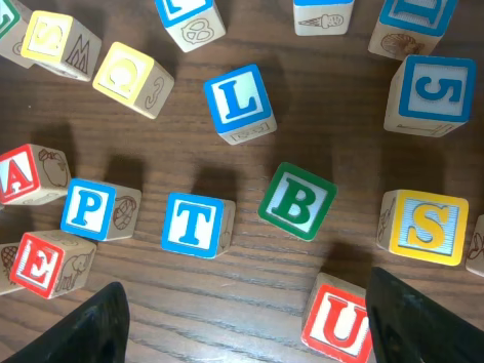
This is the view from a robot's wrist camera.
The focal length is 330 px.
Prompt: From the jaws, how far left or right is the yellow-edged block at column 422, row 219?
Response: 0.083 m to the right

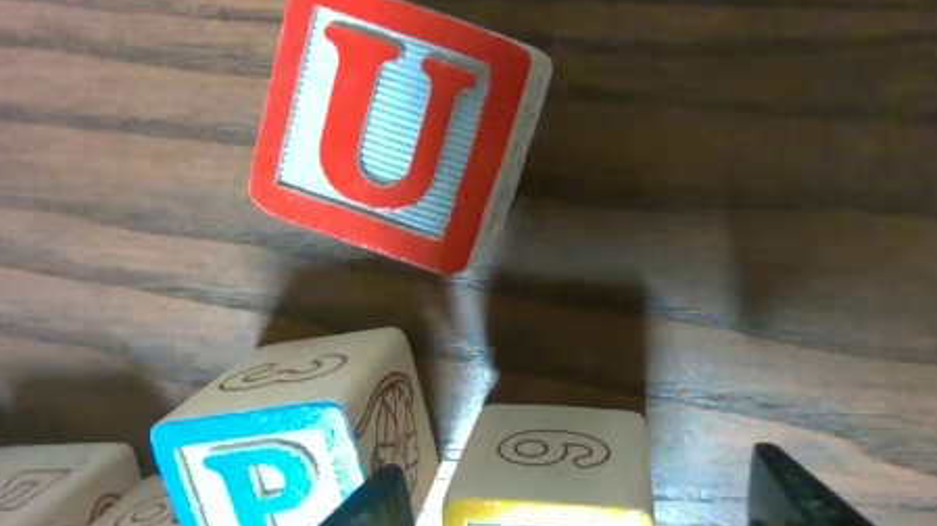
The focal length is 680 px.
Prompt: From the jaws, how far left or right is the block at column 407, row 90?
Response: 0.018 m to the left

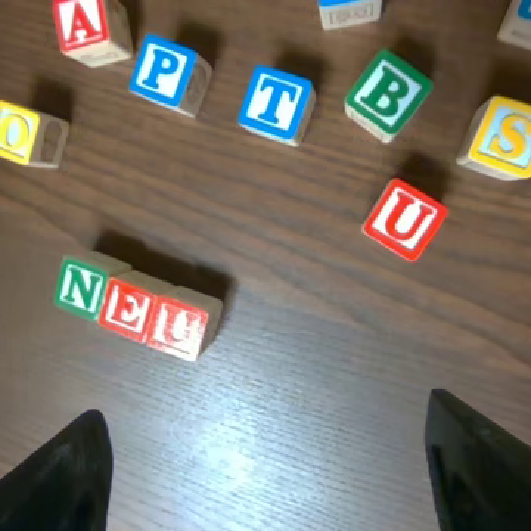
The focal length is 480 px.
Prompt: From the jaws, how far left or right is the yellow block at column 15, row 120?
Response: 0.134 m to the left

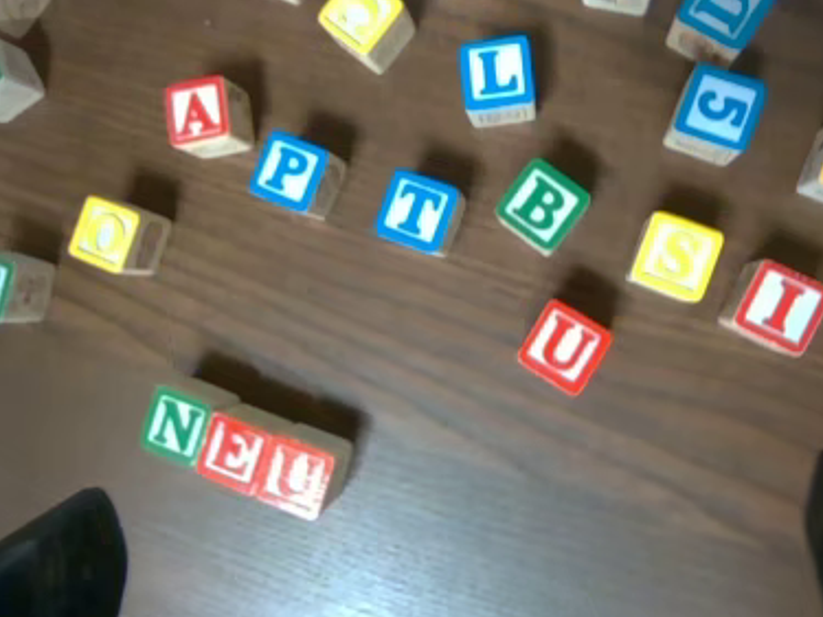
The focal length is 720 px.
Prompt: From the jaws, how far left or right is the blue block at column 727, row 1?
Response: 0.116 m to the right

